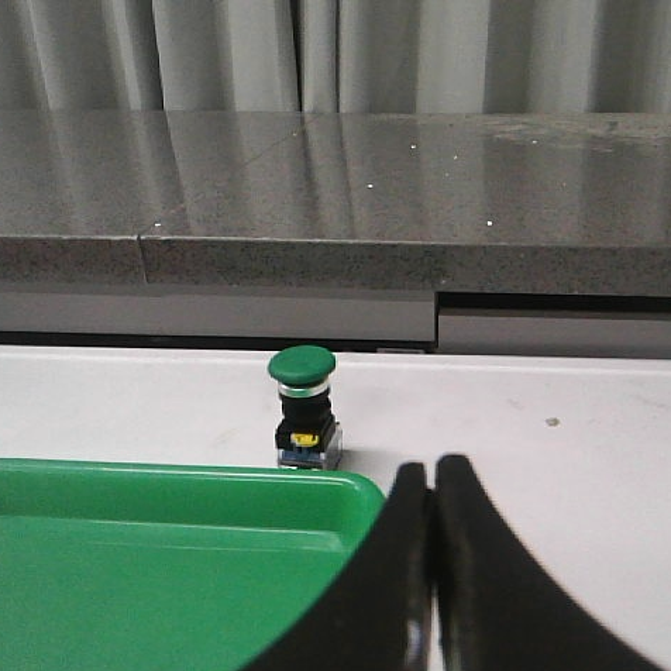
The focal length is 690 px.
Measured from the fingertips, the green tray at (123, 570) is 11.8 in away.
The lateral correction needed for the green cap is to the left.
The gripper's remaining advance to be level with the green cap is 10.1 in.
